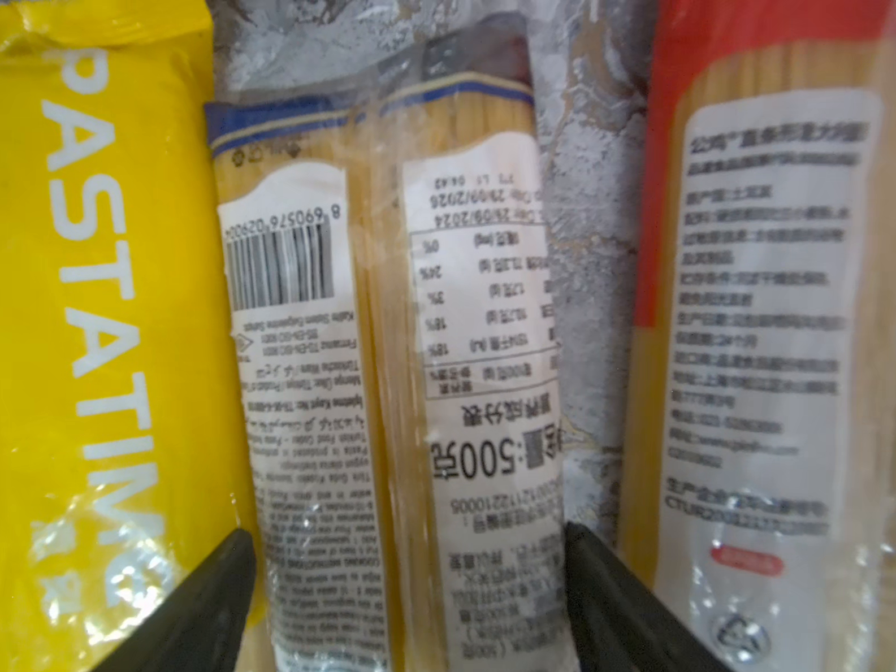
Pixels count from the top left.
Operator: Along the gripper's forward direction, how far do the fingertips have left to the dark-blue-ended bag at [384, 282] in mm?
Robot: Approximately 19 mm
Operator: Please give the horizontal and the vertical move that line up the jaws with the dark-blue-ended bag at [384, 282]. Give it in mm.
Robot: 6 mm to the left, 59 mm up
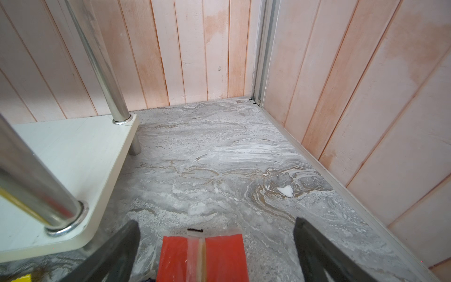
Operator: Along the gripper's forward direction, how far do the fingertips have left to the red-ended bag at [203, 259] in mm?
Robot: Approximately 27 mm
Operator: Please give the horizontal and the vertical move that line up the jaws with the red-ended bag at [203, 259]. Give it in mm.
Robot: 14 mm to the left, 81 mm down
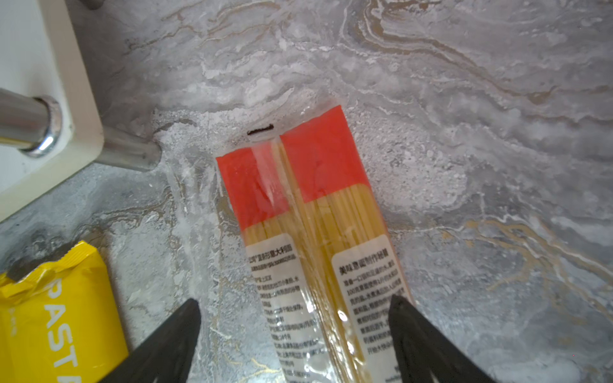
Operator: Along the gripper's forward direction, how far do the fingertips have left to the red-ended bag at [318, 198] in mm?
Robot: Approximately 43 mm
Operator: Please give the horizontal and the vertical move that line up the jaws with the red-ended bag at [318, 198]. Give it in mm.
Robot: 13 mm to the right, 29 mm up
